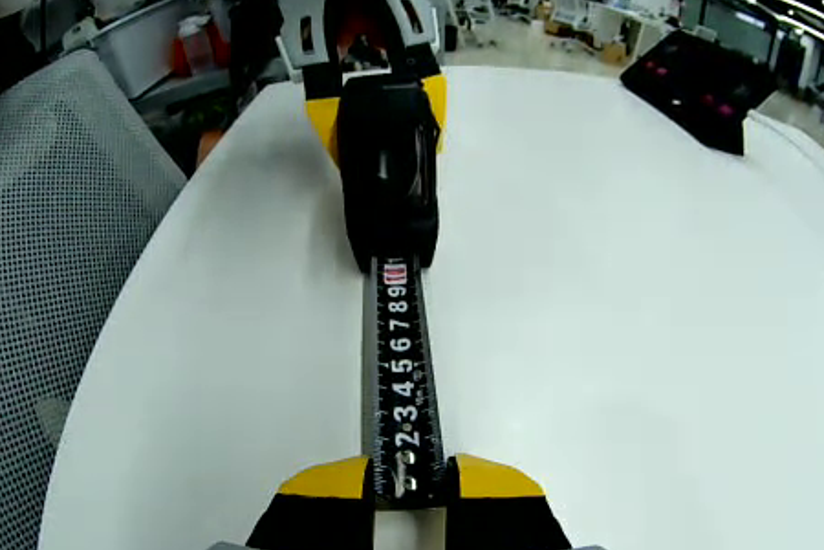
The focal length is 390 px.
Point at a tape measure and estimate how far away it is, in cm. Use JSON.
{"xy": [403, 439], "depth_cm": 11.8}
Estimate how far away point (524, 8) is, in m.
3.864
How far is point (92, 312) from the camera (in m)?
0.194
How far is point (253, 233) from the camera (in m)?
0.218
